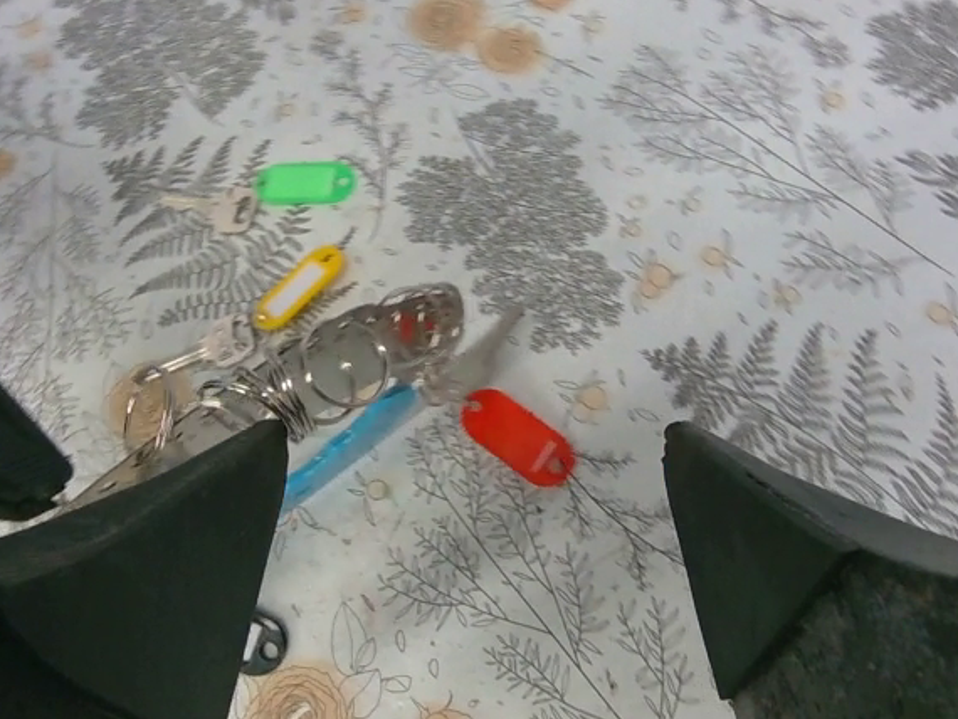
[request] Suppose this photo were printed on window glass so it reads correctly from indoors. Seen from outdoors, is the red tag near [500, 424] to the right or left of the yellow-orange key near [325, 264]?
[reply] Left
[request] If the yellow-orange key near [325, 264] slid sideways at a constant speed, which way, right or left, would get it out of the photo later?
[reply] Right
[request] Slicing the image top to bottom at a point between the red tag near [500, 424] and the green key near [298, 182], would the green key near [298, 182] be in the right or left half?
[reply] Left
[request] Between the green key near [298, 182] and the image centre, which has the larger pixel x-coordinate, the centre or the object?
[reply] The centre
